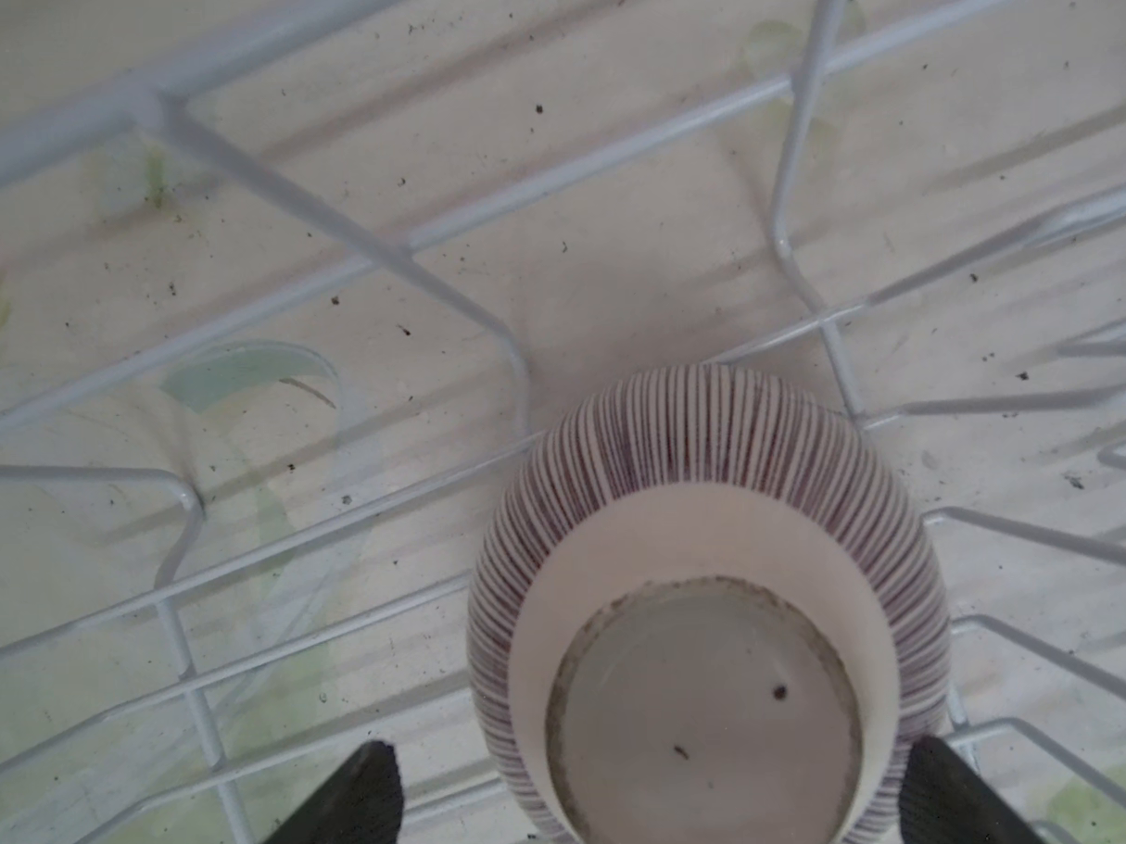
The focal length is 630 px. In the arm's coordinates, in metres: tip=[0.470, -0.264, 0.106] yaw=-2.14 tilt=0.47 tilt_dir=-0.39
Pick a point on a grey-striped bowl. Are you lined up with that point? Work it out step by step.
Grey-striped bowl: pixel (712, 622)
Spot straight below the gripper: (652, 762)
Offset right in the image ≈ 0.009 m
Offset up in the image ≈ 0.023 m
Image right, in the arm's axes = (cos(yaw), sin(yaw)) = (cos(-2.14), sin(-2.14)) = (-0.539, -0.842)
Image up, in the arm's axes = (-sin(yaw), cos(yaw)) = (0.842, -0.539)
Move = offset right * image right + offset up * image up = 0.009 * (-0.539, -0.842) + 0.023 * (0.842, -0.539) = (0.015, -0.020) m
Goal = tip + move = (0.470, -0.264) + (0.015, -0.020) = (0.485, -0.284) m
Distance to move = sqrt(0.015^2 + (-0.020)^2) = 0.025 m
Lined up (within 0.02 m)? 0.025 >= 0.02, so no
